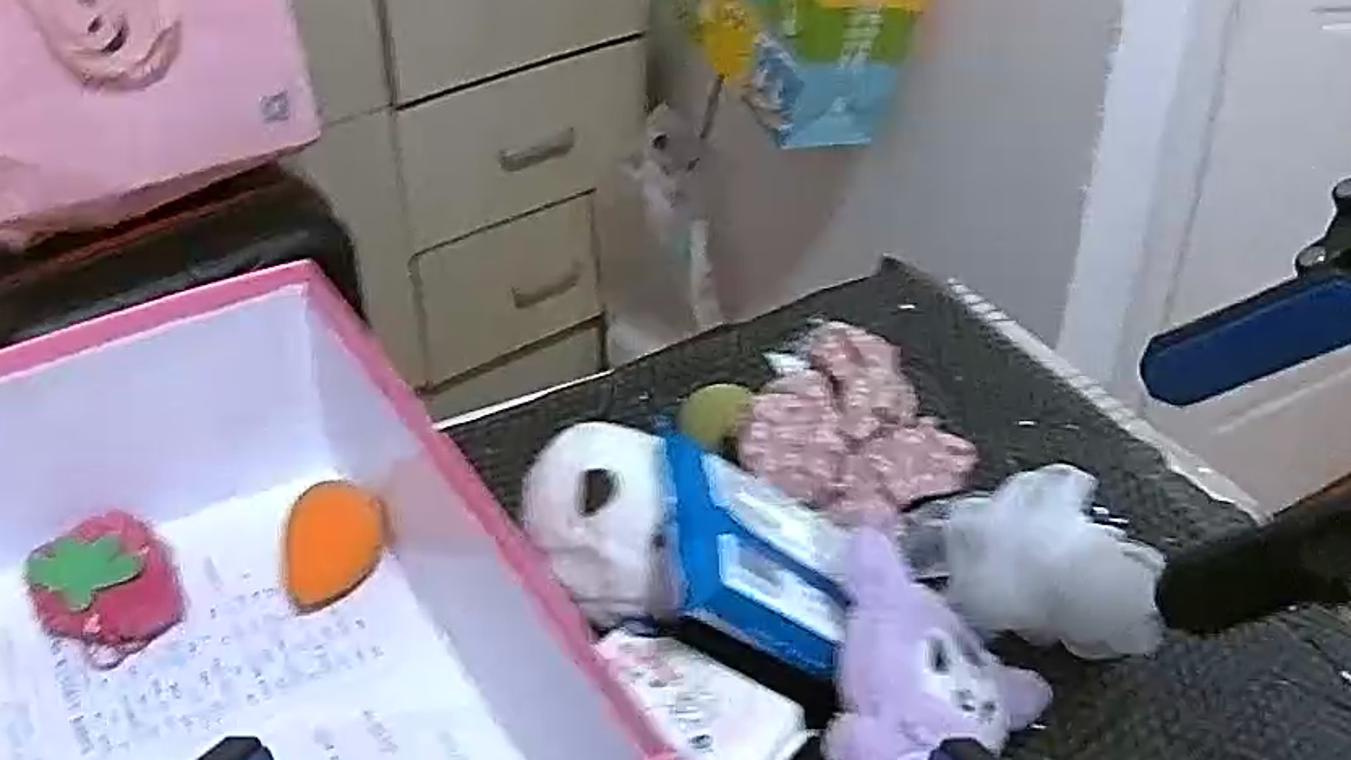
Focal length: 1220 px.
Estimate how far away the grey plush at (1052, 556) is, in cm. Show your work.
True size ≈ 6.8 cm
Edges: (1052, 465), (1052, 645)
Size in pixels = 645 - 465 = 180 px
Distance from the camera = focal length × true size / size in pixels = 1220 × 6.8 / 180 = 46.1 cm
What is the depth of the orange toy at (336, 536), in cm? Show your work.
True size ≈ 4.8 cm
Edges: (336, 480), (336, 602)
Size in pixels = 602 - 480 = 122 px
Distance from the camera = focal length × true size / size in pixels = 1220 × 4.8 / 122 = 48.0 cm
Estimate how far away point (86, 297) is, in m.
0.942
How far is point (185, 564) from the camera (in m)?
0.490
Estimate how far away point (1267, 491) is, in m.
1.354
